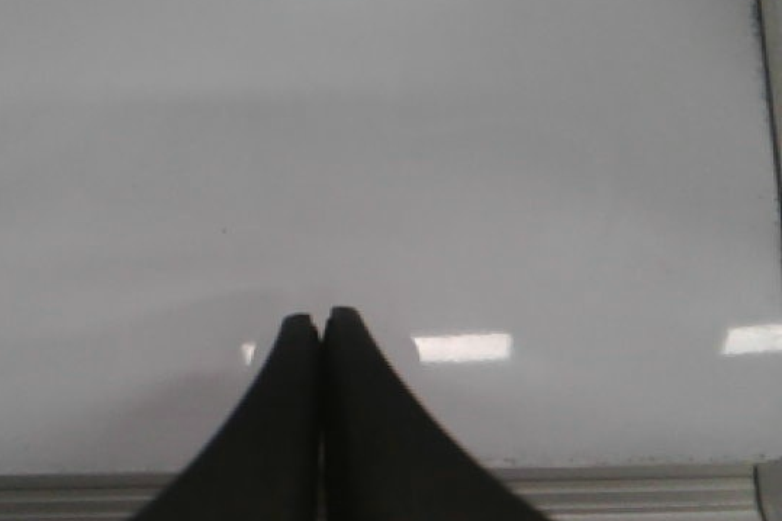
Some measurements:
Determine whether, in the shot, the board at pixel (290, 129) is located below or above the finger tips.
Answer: above
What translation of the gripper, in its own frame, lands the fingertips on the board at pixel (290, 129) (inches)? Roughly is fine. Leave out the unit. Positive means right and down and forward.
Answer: [+0, -1, +2]
